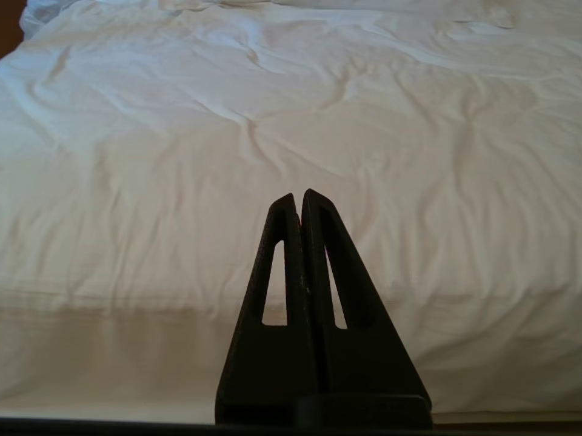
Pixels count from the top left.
> The surface at (535, 62) vs the surface at (277, 121): is the first one nearer the camera?
(A) No
(B) Yes
A
> Quick check: how far is the surface at (219, 235) from the surface at (550, 250)?
(A) 51.3 cm
(B) 33.6 cm
(C) 22.0 cm
(D) 14.4 cm
B
> I need to know which is nearer the camera, the surface at (46, 344) or the surface at (186, 130).
(A) the surface at (186, 130)
(B) the surface at (46, 344)
B
> Could you tell me how far apart the surface at (535, 62) and the surface at (23, 303) really are?
(A) 86.5 cm
(B) 42.0 cm
A
> I want to know how far the surface at (550, 250) is from the camera.
(A) 40.5 cm
(B) 13.1 cm
(C) 23.1 cm
A
> Along the viewing direction, how far away is the surface at (23, 303)?
(A) 22.9 cm
(B) 61.7 cm
(C) 37.6 cm
C
> Could you estimate how far the surface at (219, 235) is from the camera?
(A) 24.9 cm
(B) 65.0 cm
(C) 40.2 cm
C
